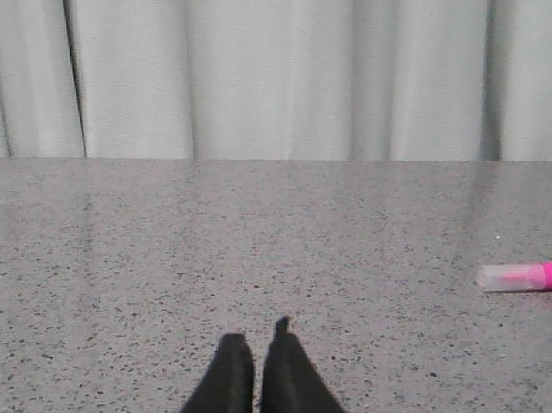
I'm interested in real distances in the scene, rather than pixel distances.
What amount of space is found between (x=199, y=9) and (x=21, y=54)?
0.172m

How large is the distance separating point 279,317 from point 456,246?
0.523 ft

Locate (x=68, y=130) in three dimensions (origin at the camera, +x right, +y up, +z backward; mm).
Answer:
(-201, 74, -592)

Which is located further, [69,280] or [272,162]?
[272,162]

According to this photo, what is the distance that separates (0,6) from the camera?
562 mm

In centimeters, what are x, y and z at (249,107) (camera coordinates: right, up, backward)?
(-2.7, 10.0, -62.0)

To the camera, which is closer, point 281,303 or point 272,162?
point 281,303

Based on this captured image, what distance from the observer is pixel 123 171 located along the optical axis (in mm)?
562

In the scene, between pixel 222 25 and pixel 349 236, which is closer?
pixel 349 236

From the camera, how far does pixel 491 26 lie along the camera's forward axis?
0.622m

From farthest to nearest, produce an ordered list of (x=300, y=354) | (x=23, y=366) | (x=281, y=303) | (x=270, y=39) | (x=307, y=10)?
(x=270, y=39) → (x=307, y=10) → (x=281, y=303) → (x=23, y=366) → (x=300, y=354)

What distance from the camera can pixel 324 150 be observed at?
2.022 ft

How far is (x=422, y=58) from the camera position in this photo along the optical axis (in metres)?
0.593

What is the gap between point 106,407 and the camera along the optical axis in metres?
0.260

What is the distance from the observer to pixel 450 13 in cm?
58.6

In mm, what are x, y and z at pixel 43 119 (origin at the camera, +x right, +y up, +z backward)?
(-224, 84, -590)

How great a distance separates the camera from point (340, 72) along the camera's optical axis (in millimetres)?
587

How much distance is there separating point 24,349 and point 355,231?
9.45 inches

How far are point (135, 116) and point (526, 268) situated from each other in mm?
380

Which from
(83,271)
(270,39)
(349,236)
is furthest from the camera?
(270,39)

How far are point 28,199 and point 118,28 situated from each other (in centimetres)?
18.1

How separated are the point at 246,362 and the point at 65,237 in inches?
13.98

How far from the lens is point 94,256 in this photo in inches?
15.60
